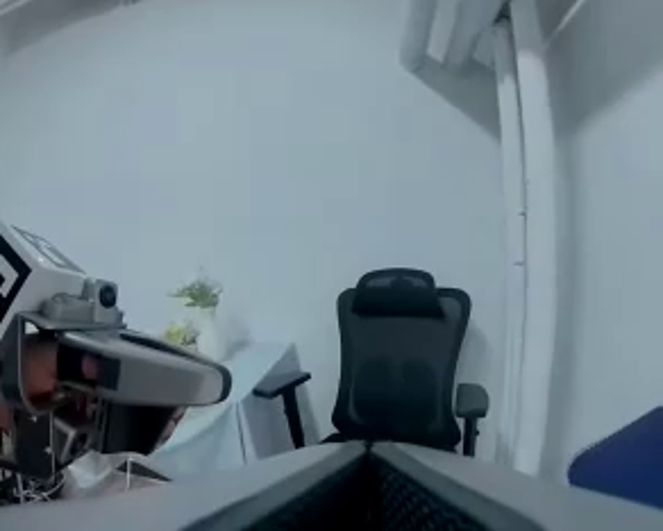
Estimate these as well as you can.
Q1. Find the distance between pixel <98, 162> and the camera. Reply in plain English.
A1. The depth is 1.64 m.

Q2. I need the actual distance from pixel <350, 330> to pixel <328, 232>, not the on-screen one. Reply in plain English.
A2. Roughly 0.43 m.

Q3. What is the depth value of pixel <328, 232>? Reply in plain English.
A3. Somewhere near 1.46 m.

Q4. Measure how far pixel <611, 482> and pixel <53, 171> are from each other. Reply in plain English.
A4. About 2.64 m.

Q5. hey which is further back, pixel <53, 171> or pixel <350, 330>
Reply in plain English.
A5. Farther: pixel <53, 171>

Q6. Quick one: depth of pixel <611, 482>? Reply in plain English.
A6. About 0.44 m from the camera.

